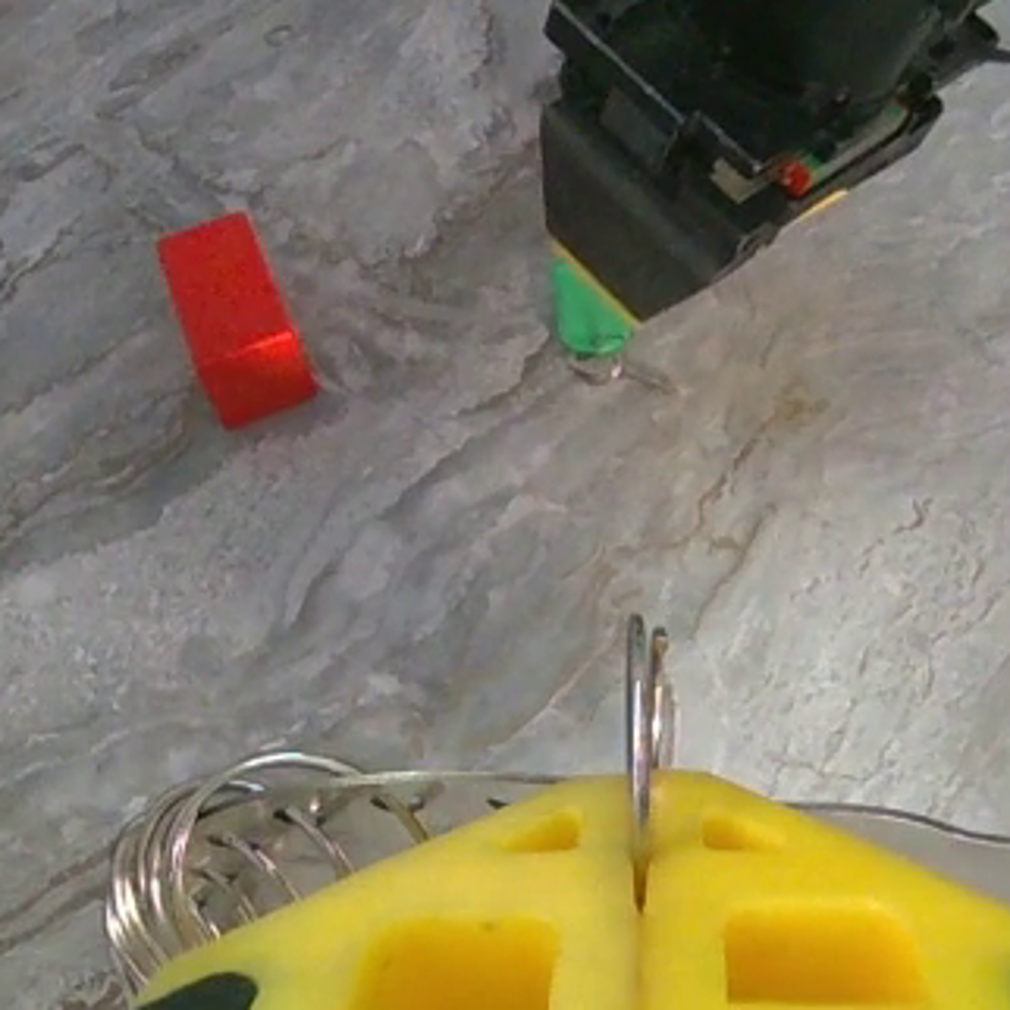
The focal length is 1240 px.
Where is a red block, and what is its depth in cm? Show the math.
Pixel: (255, 368)
Edge pixels: (186, 338), (282, 300)
Size in pixels = sqrt((282 - 186)**2 + (338 - 300)**2) = 103 px
Actual size ~ 2.9 cm
Depth = focal length * actual size / size in pixels = 1240 * 2.9 / 103 = 34.9 cm
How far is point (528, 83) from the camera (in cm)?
46.8
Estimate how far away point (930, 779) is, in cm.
28.8
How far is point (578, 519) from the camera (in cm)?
34.1
